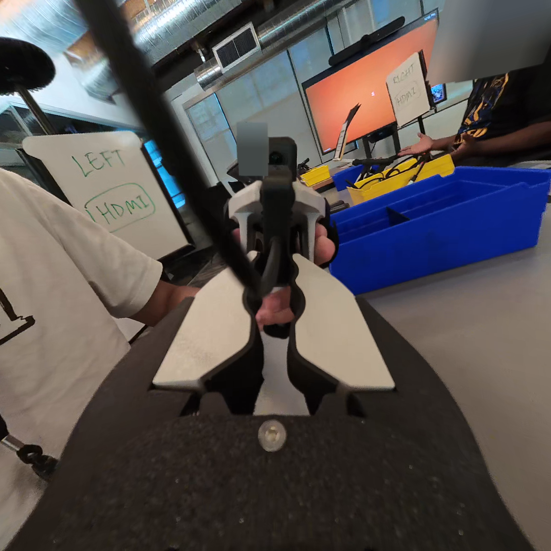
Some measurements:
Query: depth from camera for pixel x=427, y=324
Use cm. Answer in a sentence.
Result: Along the camera's viewing axis, pixel x=427, y=324 is 28 cm out.
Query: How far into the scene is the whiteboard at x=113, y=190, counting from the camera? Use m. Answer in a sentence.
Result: In camera coordinates, the whiteboard at x=113, y=190 has a depth of 0.54 m.
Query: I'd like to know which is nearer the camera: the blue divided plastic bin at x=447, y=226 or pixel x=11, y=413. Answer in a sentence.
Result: Of the blue divided plastic bin at x=447, y=226 and pixel x=11, y=413, the one in front from the camera's view is pixel x=11, y=413.
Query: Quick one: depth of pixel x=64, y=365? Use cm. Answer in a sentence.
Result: From where the picture was taken, pixel x=64, y=365 is about 26 cm away.
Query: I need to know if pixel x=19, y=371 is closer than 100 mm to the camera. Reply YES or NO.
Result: NO
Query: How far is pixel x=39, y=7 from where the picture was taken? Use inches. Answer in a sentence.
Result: In camera coordinates, pixel x=39, y=7 has a depth of 77 in.
